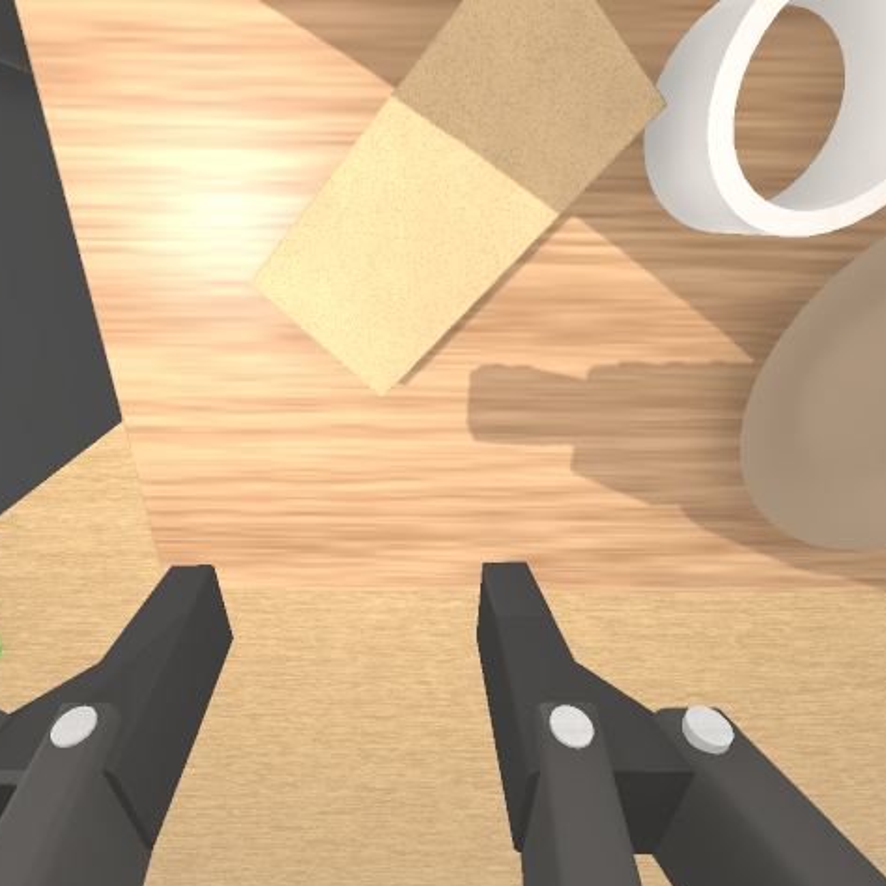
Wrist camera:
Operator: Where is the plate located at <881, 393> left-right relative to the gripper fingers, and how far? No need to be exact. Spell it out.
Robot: right: twenty-eight centimetres
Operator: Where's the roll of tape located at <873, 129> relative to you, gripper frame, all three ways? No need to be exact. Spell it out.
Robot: right: twenty centimetres / up: nine centimetres / forward: seventeen centimetres
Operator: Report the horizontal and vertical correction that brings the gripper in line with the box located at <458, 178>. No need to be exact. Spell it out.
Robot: right: three centimetres / up: seven centimetres
